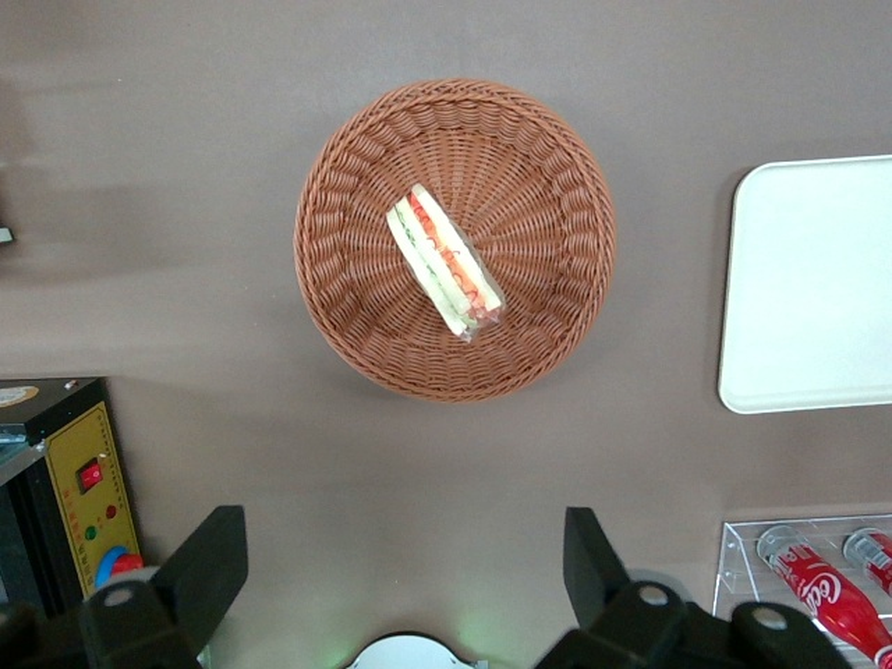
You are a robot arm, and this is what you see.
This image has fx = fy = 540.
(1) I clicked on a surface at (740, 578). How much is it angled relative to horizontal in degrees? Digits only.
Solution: 3
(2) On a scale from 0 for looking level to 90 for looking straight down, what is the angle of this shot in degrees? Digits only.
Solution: 74
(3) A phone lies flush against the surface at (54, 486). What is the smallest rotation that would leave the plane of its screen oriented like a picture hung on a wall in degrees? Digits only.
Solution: 2
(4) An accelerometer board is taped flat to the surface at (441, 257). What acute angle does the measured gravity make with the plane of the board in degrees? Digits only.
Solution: 51
